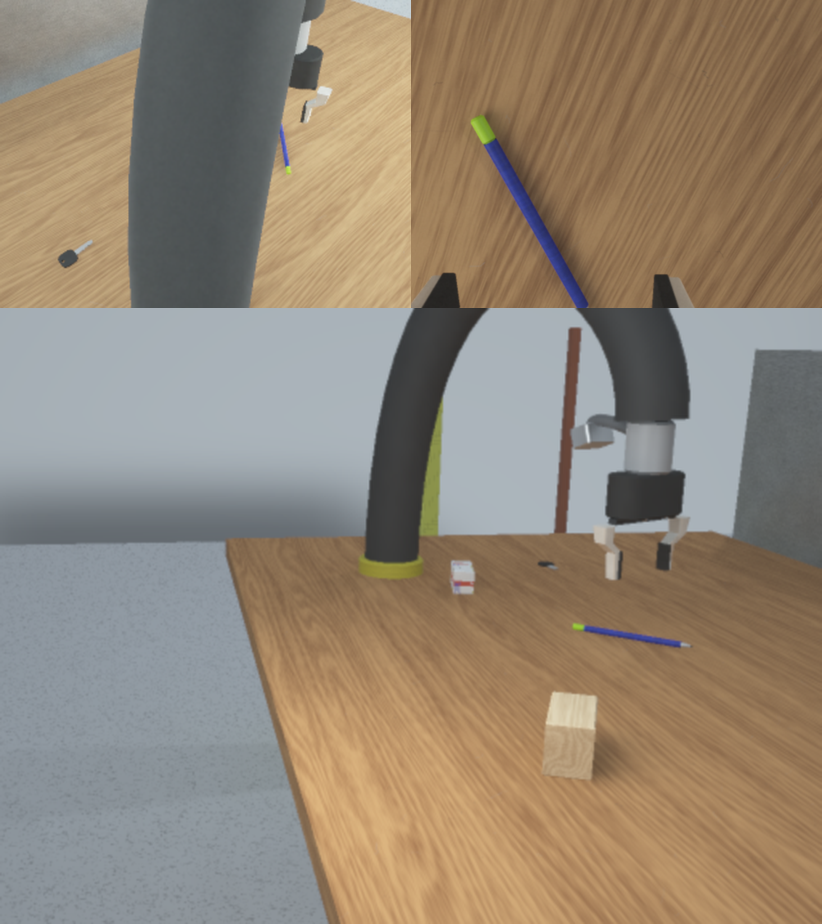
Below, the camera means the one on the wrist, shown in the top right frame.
Distance, please: fingertips to the pen. Report lengths in inches. Return JSON. Answer: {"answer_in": 2.6}
